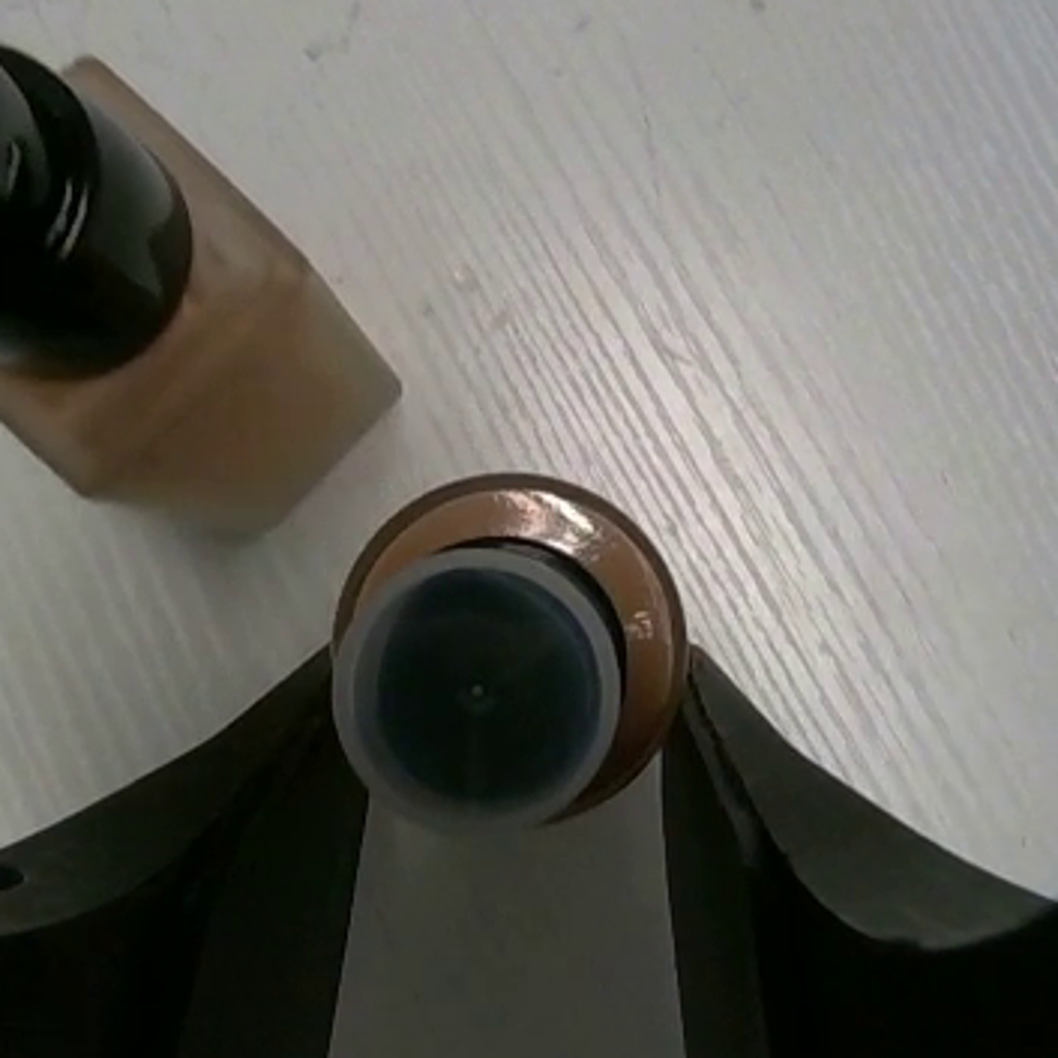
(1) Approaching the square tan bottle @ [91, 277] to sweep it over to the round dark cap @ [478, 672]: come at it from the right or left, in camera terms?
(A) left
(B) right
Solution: (A)
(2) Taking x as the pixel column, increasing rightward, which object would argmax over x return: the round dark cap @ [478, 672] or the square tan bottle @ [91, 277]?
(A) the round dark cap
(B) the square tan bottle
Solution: (A)
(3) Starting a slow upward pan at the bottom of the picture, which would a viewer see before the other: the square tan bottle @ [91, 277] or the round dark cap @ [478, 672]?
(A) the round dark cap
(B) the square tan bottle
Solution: (A)
